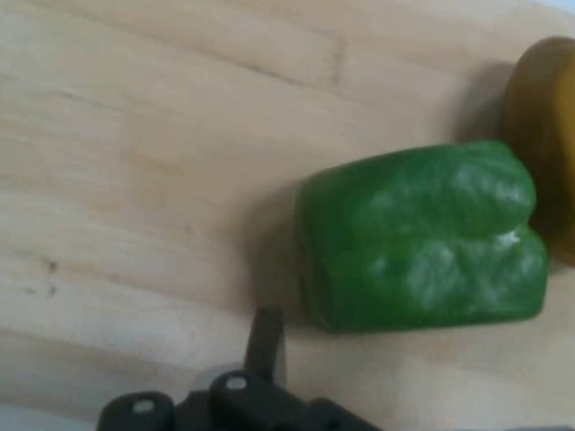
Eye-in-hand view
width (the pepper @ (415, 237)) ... 3.0in
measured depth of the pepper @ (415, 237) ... 8.8in
